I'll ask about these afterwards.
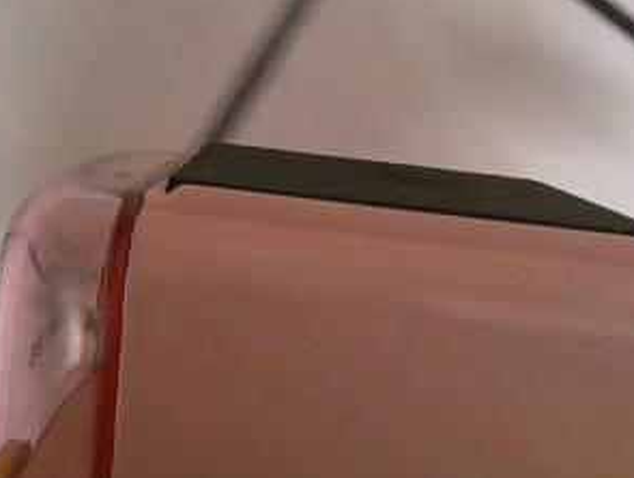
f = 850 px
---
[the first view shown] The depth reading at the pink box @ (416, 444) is 6 cm.
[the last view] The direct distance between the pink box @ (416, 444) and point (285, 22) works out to 10 cm.
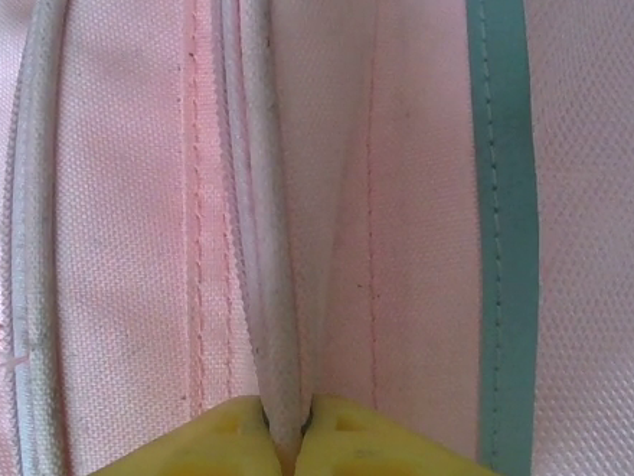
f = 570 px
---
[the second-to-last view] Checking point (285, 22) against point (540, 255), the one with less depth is point (540, 255).
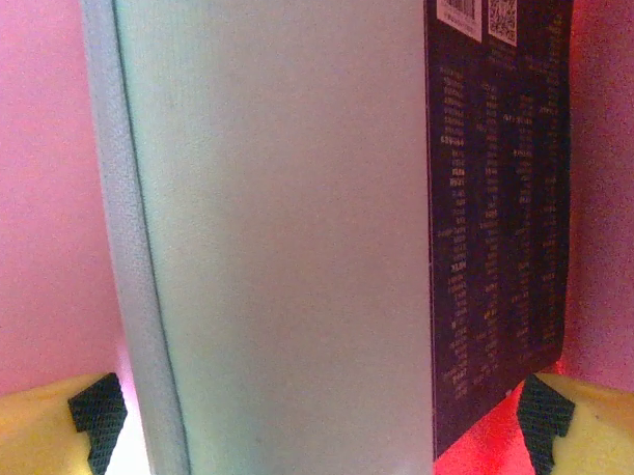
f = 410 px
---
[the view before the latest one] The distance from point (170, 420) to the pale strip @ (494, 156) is 7 cm.
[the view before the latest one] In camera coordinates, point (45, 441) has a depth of 10 cm.
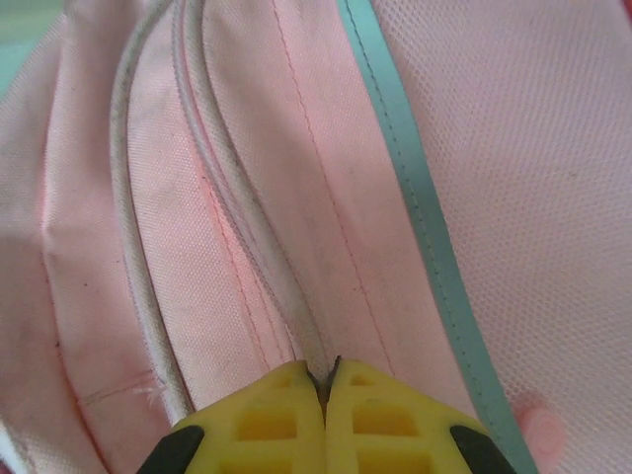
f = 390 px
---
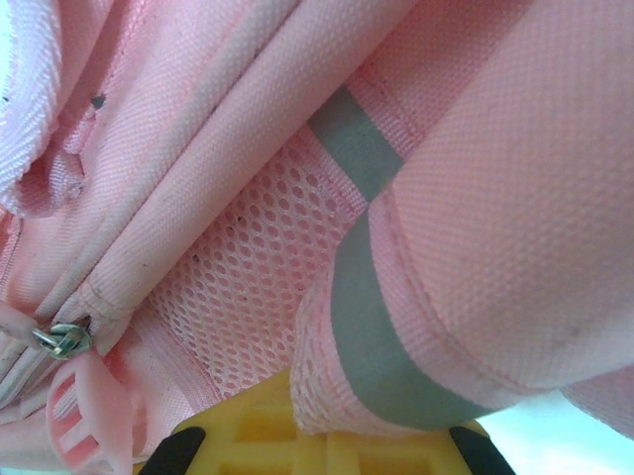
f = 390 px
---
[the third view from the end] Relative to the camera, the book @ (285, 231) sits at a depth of 9 cm.
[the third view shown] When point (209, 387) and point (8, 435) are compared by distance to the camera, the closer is point (8, 435).
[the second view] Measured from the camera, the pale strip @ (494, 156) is 10 cm away.
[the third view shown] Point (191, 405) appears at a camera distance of 9 cm.
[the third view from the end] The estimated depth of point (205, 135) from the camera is 8 cm.
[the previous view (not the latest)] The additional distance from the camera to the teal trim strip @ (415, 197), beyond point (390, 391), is 3 cm.
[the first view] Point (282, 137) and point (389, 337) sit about 9 cm from each other.
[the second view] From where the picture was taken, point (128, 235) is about 10 cm away.
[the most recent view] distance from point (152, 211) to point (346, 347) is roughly 4 cm
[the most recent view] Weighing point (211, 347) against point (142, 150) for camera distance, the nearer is point (142, 150).
